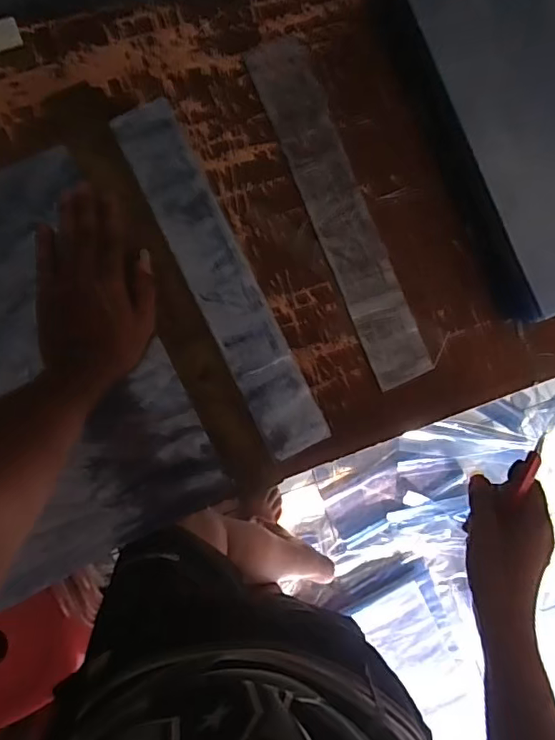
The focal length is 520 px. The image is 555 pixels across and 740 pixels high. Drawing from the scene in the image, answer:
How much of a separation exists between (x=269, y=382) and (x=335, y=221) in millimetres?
182

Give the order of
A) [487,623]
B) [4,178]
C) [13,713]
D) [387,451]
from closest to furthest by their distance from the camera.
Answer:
[487,623]
[4,178]
[13,713]
[387,451]

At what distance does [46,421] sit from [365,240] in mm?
357

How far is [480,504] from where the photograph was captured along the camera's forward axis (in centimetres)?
48.5

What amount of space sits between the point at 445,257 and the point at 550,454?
47.38 inches

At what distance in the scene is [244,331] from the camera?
1.745 ft

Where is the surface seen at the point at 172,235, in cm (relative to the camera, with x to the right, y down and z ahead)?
(-10.6, -13.6, 52.4)

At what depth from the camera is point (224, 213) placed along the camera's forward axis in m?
0.536

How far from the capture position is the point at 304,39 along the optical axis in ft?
1.814

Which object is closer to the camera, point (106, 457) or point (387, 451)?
point (106, 457)

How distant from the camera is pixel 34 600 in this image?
81.3cm

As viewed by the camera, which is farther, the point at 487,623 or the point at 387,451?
the point at 387,451

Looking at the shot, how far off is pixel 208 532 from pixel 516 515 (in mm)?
532

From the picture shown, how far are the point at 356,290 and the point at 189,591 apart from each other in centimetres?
40.8

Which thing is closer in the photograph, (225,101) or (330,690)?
(330,690)

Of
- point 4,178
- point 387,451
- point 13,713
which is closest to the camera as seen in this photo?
point 4,178

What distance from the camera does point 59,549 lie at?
52.8 centimetres

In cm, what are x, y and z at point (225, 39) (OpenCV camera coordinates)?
(-5.4, -34.6, 54.4)

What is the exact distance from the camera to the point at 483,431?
4.883ft

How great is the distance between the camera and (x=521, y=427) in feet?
4.938

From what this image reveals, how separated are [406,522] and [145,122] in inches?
48.41

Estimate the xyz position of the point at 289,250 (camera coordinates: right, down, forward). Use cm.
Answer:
(1.2, -12.5, 54.4)

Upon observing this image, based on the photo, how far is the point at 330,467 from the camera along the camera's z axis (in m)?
1.443
